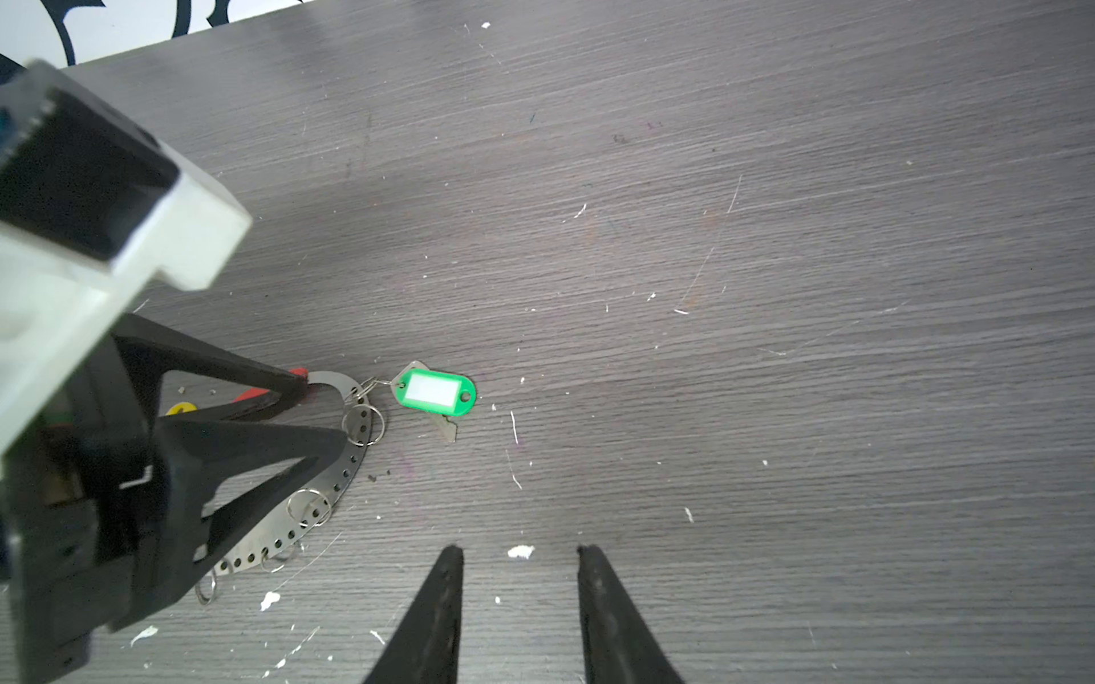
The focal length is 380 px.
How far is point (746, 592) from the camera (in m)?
0.166
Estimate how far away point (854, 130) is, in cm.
23.4
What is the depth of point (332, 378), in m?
0.241
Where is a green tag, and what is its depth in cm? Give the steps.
Position in the image: (428, 390)
Endpoints: (392, 384), (475, 399)
Size in the image = sqrt((475 - 392)^2 + (399 - 384)^2) = 84 px
Actual size: about 5.2 cm
Distance = focal length * actual size / size in the image = 380 * 5.2 / 84 = 23.5 cm
